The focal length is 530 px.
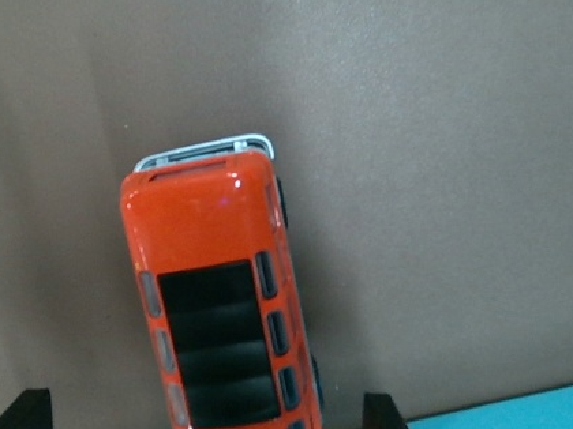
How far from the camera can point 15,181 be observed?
19.0 centimetres

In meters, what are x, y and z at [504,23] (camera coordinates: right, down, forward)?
(0.075, -0.066, 0.188)

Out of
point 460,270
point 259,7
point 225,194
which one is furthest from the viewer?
point 460,270

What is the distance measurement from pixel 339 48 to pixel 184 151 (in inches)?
2.59

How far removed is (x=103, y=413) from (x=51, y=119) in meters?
0.118

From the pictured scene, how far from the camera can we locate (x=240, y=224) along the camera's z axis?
0.143 metres

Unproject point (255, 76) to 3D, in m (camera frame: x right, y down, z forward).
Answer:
(-0.011, -0.049, 0.187)

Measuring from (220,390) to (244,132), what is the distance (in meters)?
0.089

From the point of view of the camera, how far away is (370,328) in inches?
8.13

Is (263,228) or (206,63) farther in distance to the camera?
(206,63)

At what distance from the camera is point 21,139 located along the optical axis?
18.7 centimetres

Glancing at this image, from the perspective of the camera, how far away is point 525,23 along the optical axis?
18.9 cm

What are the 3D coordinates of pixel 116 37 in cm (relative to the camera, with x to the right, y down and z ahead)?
(-6.0, -6.3, 18.2)

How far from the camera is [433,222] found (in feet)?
0.657

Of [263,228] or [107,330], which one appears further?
[107,330]

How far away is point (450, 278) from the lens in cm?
20.4

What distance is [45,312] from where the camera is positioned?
0.199 m

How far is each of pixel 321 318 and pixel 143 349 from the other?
7.0 cm

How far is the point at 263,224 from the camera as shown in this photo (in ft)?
0.479

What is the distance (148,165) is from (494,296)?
5.47 inches

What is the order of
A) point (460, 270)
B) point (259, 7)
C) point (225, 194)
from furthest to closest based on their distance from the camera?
1. point (460, 270)
2. point (259, 7)
3. point (225, 194)

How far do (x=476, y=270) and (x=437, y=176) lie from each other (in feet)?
0.130
